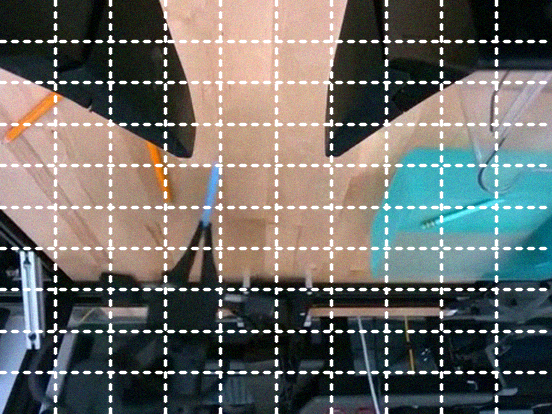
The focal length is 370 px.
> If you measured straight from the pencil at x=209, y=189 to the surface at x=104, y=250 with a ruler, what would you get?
They're about 23.8 centimetres apart.
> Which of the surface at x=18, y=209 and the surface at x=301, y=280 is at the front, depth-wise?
It looks like the surface at x=18, y=209 is nearer.
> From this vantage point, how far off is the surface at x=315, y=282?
Estimated at 64.9 centimetres.
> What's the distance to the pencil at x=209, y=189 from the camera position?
Roughly 42.4 centimetres from the viewpoint.
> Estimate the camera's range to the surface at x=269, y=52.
Roughly 28.4 centimetres from the viewpoint.
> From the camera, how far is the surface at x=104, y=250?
The camera is 55.8 centimetres from the surface at x=104, y=250.
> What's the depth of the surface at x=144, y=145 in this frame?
Somewhere near 37.3 centimetres.
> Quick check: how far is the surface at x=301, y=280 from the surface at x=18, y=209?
Roughly 42.0 centimetres in a straight line.
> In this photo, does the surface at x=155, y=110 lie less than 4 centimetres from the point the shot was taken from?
no
